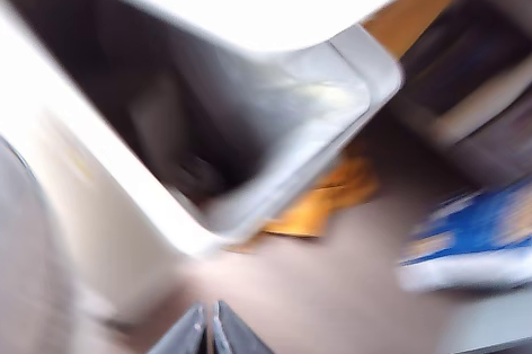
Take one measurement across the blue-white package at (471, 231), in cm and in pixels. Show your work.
True size: about 20.5 cm
Edge pixels: (470, 195), (473, 288)
Apparent size = sqrt((473 - 470)^2 + (288 - 195)^2) = 93 px
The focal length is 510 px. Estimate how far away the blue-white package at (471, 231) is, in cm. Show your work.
Distance from the camera = focal length * true size / apparent size = 510 * 20.5 / 93 = 112.4 cm
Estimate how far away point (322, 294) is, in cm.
113.5
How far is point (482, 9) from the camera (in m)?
0.941
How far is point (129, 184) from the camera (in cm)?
35.1
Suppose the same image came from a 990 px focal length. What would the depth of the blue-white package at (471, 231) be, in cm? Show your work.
Distance from the camera = focal length * true size / apparent size = 990 * 20.5 / 93 = 218.2 cm
